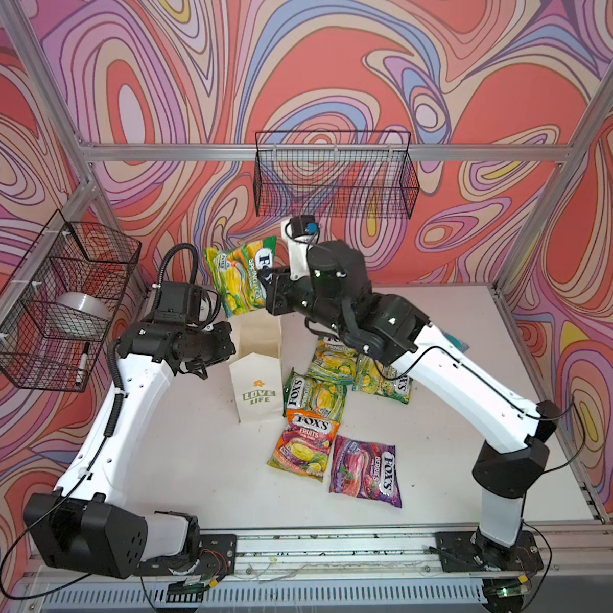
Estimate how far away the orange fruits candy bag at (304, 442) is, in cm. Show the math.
Opposite edges: (295, 471), (313, 414)
Actual size: about 13.4 cm
Apparent size = sqrt((313 - 295)^2 + (471 - 414)^2) = 60 px
Focal length: about 370 px
Depth = focal length * actual size / apparent size = 370 * 13.4 / 60 = 82.6 cm
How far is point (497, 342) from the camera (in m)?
1.110
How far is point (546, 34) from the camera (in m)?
0.769
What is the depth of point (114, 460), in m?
0.417
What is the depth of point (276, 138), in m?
0.921
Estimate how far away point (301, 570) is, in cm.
73.5
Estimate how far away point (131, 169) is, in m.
0.963
